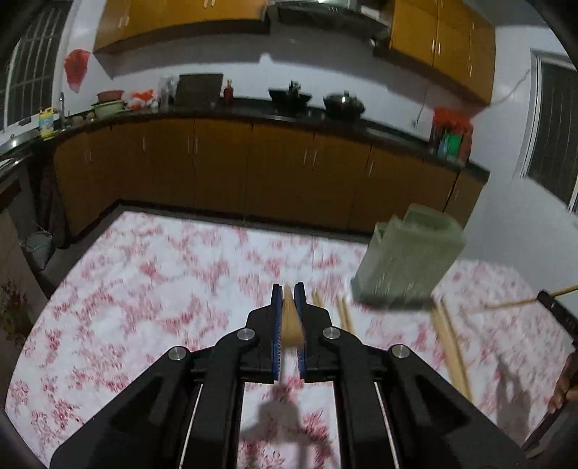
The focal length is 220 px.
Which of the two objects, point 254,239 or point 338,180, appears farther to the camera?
point 338,180

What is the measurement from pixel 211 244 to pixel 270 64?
1.726 meters

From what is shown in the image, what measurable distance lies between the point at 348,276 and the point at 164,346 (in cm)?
28.3

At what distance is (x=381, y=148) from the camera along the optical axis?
1259mm

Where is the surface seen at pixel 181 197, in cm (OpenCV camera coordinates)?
(-76.5, -26.0, 145.0)

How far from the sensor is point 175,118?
1.145 metres

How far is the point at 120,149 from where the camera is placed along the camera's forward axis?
1.217m

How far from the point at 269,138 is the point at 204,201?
0.624m

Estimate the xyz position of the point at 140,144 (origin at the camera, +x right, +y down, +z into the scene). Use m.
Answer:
(-1.035, -0.629, 1.215)

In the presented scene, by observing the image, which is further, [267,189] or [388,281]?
[267,189]

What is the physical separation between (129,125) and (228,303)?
1598mm

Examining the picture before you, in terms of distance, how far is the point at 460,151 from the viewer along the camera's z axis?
1470mm

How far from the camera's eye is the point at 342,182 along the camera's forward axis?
54.86 inches

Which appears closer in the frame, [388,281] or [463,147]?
[388,281]

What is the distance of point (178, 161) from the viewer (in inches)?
51.31

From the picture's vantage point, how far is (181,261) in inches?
12.16

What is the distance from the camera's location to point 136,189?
4.598 feet

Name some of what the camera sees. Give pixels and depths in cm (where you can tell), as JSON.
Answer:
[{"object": "wooden chopstick", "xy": [291, 321]}, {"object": "green perforated utensil holder", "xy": [408, 260], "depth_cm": 24.9}, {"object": "red floral cloth", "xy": [145, 289], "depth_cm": 25.0}]
